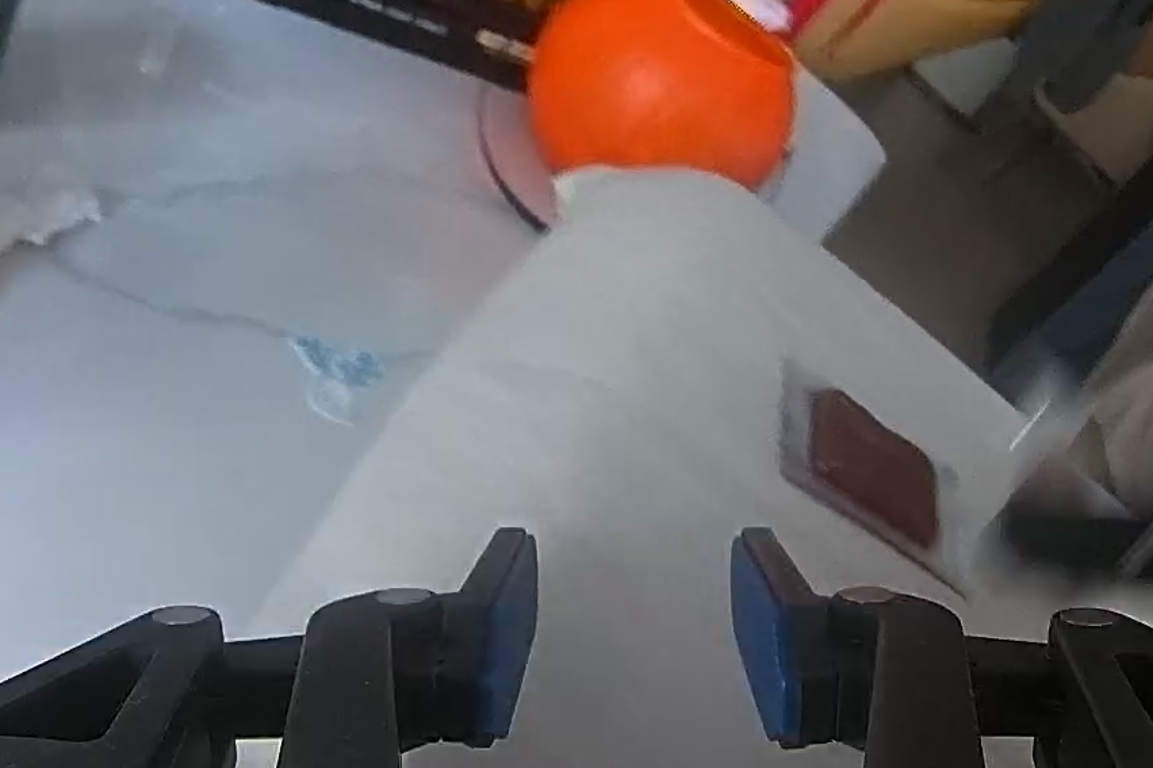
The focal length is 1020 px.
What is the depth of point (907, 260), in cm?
218.0
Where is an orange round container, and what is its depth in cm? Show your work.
Pixel: (651, 70)
Edges: (534, 60), (791, 82)
Size in pixels = √((791 − 534)² + (82 − 60)²) = 258 px
Actual size ≈ 13.7 cm
Distance from the camera = focal length × actual size / size in pixels = 1020 × 13.7 / 258 = 54.2 cm
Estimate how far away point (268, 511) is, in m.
0.294
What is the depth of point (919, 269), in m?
2.189
